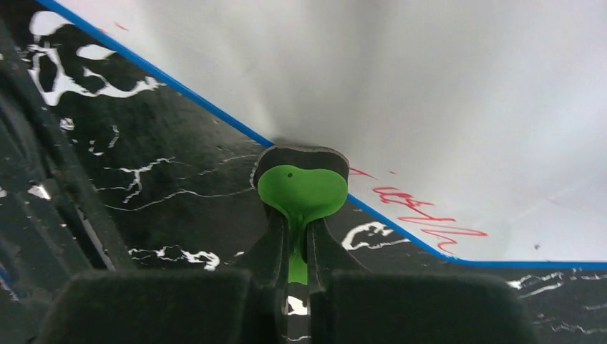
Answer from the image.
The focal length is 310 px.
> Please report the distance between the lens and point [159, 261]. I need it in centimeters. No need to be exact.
20 centimeters
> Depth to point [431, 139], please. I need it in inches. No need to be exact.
6 inches
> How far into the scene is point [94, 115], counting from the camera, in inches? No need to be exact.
6 inches
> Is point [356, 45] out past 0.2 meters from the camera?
no
